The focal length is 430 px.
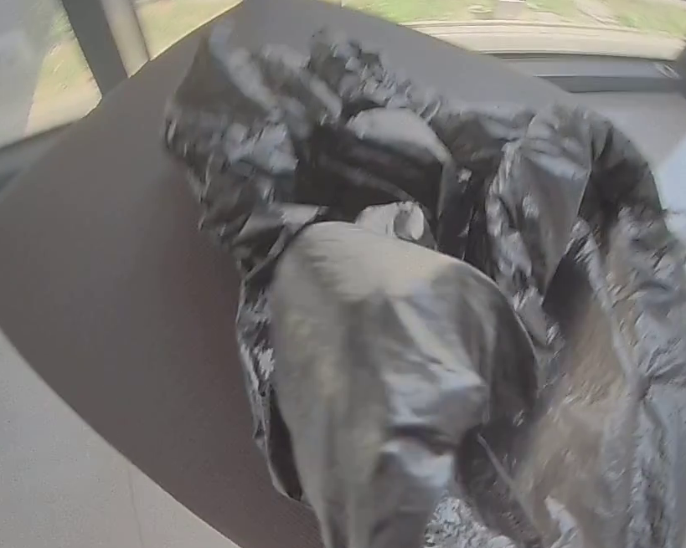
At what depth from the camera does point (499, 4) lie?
2.619 ft

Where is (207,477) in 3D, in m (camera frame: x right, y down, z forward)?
(-0.062, 0.091, 0.180)

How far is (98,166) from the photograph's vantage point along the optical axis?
0.846 ft

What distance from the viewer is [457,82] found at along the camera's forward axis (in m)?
0.304

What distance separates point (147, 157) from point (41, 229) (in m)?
0.080

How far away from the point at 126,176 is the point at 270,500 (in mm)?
206

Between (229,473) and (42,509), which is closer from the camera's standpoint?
(229,473)

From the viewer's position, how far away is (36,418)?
0.580 metres

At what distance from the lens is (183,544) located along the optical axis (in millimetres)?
517

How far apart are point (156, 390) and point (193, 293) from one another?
0.053 m

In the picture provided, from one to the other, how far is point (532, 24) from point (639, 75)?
0.377 metres

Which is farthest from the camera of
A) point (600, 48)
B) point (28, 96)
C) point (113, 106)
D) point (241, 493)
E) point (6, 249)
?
point (600, 48)

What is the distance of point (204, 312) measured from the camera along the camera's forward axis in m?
0.215

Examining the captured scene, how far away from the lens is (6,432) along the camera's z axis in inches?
22.25

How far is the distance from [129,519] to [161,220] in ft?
1.684

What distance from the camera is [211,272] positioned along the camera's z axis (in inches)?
8.89

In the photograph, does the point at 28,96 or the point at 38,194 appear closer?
the point at 38,194

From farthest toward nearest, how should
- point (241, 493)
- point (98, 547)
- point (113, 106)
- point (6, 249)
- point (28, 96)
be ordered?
point (28, 96) → point (98, 547) → point (113, 106) → point (6, 249) → point (241, 493)

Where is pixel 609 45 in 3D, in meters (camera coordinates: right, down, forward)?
(0.675, -0.598, 0.939)

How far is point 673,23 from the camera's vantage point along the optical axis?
0.888 meters

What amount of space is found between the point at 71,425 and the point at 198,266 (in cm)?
54.5

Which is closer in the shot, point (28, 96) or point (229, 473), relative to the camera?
point (229, 473)

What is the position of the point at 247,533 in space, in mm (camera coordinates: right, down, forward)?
(-43, 115, 172)
